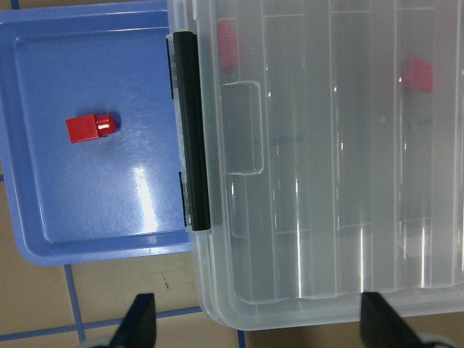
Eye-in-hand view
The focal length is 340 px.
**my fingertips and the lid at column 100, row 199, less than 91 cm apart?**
yes

